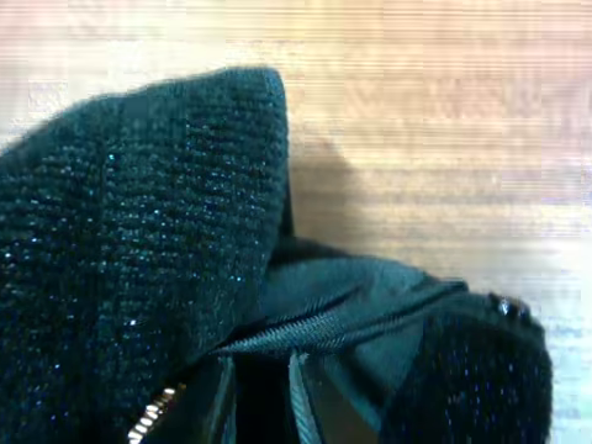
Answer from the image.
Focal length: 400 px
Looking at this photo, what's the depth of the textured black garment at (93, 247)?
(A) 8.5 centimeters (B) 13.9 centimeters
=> A
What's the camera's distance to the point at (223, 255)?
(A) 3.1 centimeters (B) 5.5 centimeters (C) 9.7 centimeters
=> C
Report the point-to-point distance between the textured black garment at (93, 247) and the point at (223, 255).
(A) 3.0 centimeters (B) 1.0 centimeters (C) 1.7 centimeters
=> A
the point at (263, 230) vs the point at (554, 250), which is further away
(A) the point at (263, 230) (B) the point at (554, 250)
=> B
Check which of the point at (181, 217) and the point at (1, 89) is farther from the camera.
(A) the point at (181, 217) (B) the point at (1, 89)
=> B
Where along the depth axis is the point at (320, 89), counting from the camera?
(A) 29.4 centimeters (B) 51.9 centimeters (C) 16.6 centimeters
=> C
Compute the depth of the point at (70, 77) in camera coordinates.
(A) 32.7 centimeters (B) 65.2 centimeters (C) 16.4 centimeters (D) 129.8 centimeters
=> C
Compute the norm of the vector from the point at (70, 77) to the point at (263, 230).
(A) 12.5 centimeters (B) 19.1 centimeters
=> A
